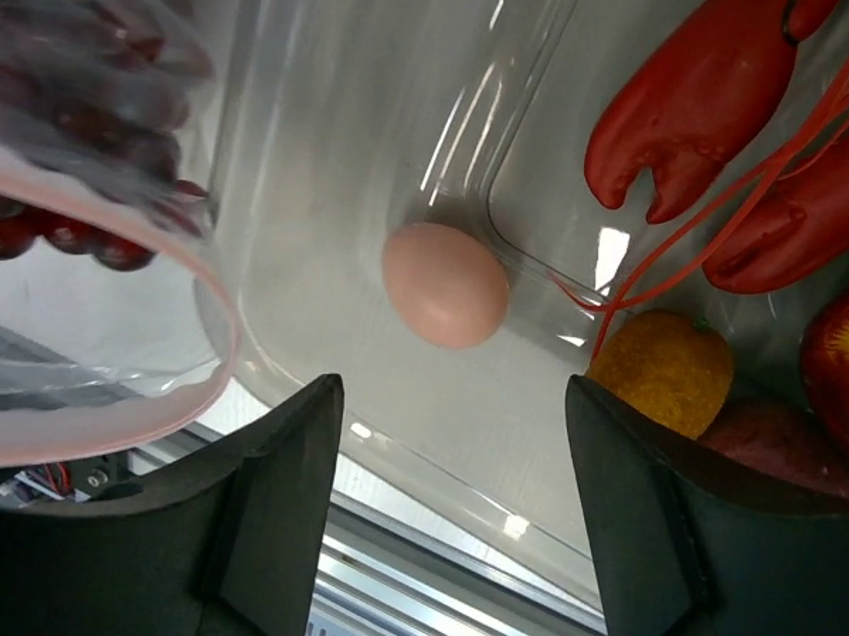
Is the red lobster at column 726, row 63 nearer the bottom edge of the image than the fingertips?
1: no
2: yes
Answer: 1
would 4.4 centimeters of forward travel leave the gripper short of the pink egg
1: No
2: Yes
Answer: 2
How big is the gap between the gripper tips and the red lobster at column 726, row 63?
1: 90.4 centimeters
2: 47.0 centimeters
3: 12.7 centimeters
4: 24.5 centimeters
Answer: 3
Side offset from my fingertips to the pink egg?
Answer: left by 0.3 centimeters
